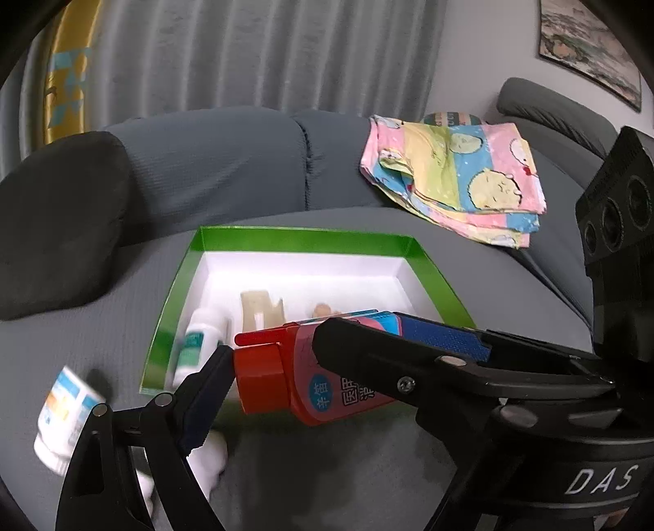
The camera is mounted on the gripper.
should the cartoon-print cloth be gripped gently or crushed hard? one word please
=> gently
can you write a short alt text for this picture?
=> A robot gripper holds a red-capped bottle above a green-rimmed box on a grey sofa.
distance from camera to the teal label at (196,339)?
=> 18.9 cm
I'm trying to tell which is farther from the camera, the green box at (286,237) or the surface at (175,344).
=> The green box at (286,237)
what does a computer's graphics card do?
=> It processes and renders the images that get shown on the screen.
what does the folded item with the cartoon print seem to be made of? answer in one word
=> fabric
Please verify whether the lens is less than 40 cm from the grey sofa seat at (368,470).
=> Yes
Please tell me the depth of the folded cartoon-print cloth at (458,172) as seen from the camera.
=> 63.0 cm
